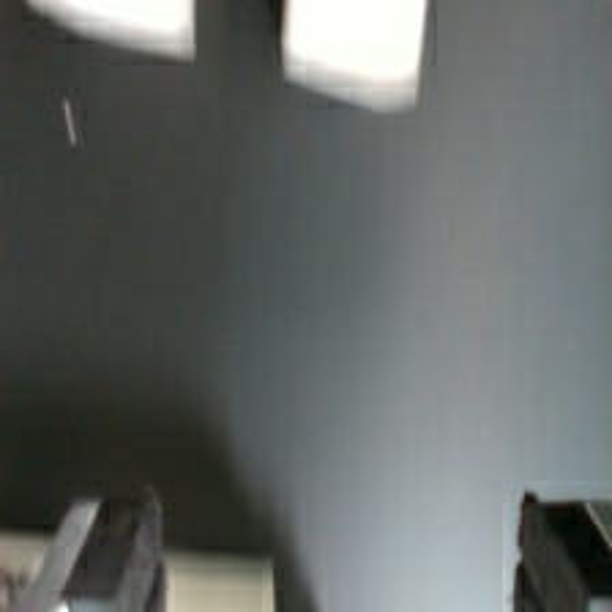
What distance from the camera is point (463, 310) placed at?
14.3 cm

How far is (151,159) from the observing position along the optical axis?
125 millimetres

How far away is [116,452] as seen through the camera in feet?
0.444

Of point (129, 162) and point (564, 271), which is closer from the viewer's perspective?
point (129, 162)

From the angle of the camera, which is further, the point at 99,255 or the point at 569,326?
the point at 569,326

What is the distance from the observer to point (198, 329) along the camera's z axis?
0.438ft

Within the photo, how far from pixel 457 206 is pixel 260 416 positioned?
0.242 ft

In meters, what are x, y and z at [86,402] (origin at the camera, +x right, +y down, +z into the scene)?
(-0.068, 0.017, 0.132)

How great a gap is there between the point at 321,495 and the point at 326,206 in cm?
5.5

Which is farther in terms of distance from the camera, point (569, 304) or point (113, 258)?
point (569, 304)

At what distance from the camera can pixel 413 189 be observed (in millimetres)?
136

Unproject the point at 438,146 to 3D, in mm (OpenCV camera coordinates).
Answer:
(40, -27, 135)

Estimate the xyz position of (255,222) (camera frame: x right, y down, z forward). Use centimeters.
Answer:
(-1.7, -1.3, 13.1)

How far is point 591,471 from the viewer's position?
15.8 centimetres

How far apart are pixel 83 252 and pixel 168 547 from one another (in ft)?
0.194

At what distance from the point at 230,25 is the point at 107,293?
5.7cm

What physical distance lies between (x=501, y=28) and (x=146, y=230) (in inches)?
4.42

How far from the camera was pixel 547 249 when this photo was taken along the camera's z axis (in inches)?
5.67

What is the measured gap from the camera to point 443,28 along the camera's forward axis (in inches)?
5.10

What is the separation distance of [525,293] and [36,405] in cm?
15.6

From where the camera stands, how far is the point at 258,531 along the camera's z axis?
0.476ft
